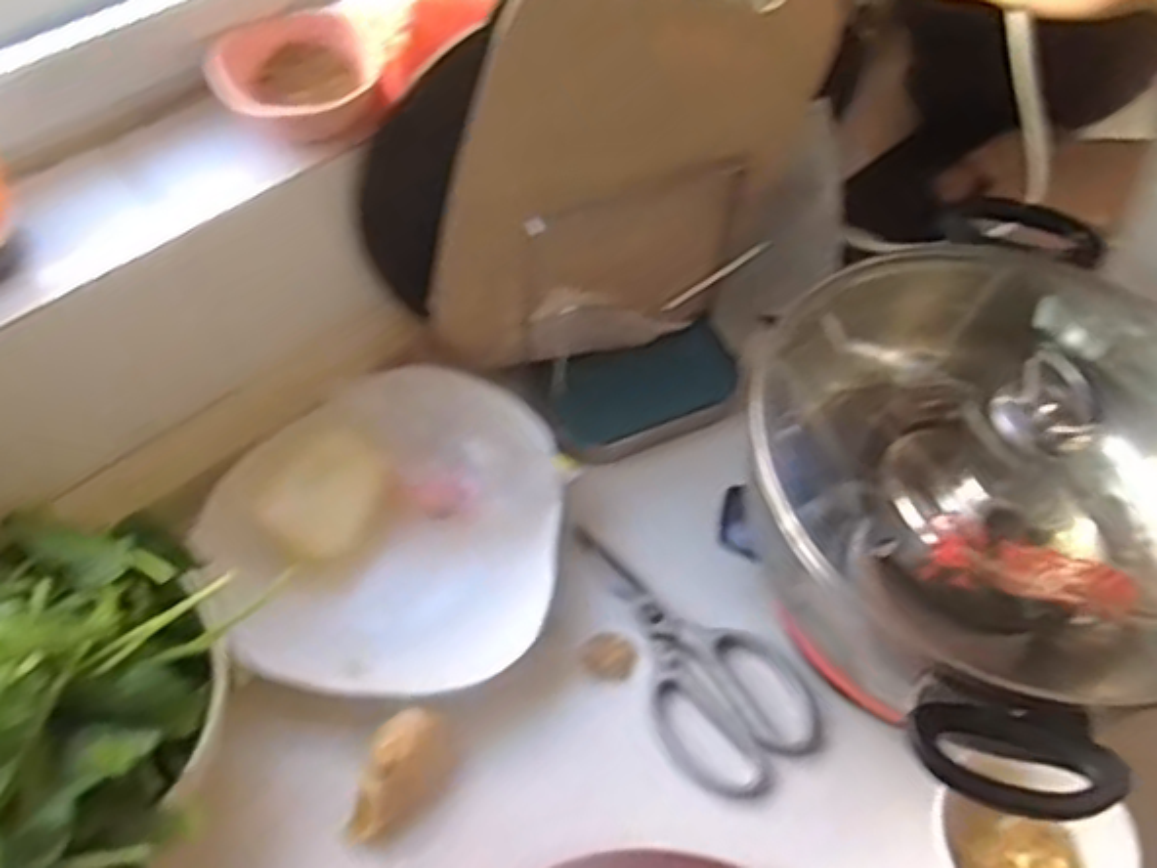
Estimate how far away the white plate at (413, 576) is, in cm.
71.4
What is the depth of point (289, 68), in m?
0.635
